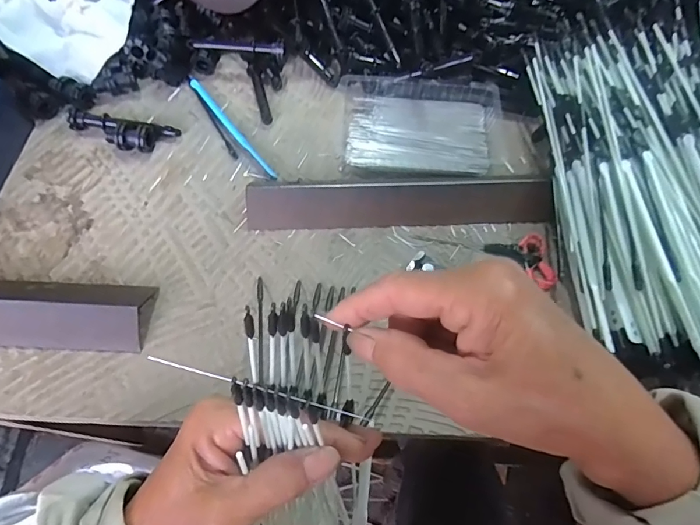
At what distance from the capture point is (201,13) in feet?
1.49

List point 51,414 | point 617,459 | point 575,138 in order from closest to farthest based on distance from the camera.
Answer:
point 617,459 < point 51,414 < point 575,138

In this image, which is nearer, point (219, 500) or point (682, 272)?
point (219, 500)

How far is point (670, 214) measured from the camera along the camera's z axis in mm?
318

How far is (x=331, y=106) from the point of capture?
439 millimetres

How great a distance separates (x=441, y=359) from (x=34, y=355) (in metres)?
0.29

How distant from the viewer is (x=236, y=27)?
1.503 feet

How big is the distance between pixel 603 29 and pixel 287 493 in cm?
44.7

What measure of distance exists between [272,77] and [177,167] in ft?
0.43

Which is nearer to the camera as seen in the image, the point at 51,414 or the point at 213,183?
the point at 51,414

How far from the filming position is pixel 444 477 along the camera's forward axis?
0.50 metres

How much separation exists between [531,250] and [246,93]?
30.6 cm

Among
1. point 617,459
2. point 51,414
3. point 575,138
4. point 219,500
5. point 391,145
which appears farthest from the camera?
point 391,145

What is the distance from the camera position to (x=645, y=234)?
0.31 metres

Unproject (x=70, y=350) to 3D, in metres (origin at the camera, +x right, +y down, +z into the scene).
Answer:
(-0.197, 0.062, 0.318)

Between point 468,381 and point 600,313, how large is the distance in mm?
204

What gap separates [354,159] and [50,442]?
1.09 metres

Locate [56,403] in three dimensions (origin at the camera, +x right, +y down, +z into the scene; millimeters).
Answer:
(-197, 95, 303)

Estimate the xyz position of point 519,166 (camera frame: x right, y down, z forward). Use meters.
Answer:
(0.157, -0.089, 0.417)

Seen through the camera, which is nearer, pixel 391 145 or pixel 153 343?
pixel 153 343

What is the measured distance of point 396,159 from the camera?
0.40m

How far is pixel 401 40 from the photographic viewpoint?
1.460ft

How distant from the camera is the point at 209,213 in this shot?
1.233ft
